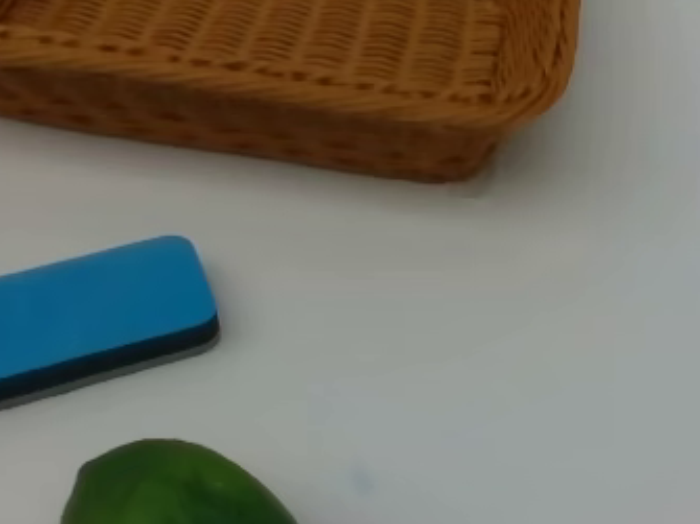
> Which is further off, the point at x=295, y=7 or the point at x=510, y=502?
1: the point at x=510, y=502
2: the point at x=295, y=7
2
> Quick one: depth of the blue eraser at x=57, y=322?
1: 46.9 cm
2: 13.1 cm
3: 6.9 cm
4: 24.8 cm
1
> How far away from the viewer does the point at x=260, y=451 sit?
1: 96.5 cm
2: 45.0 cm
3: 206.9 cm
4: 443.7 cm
2
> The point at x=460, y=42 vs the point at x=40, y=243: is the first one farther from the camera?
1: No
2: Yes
2
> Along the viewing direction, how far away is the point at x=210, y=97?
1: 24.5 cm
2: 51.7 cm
2
